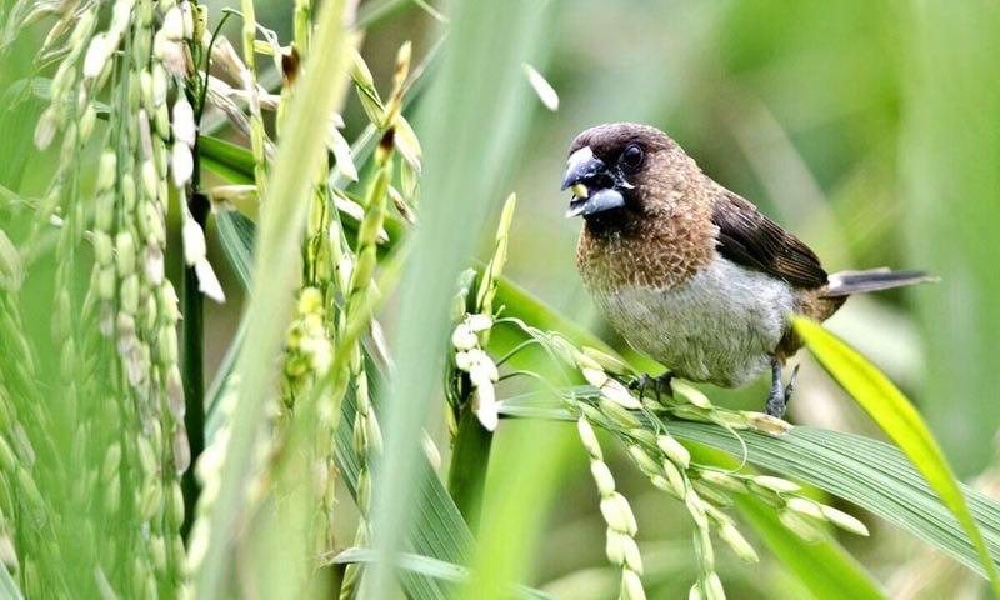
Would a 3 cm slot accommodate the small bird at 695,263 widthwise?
no
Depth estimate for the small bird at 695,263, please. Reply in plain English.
Roughly 48.4 cm.
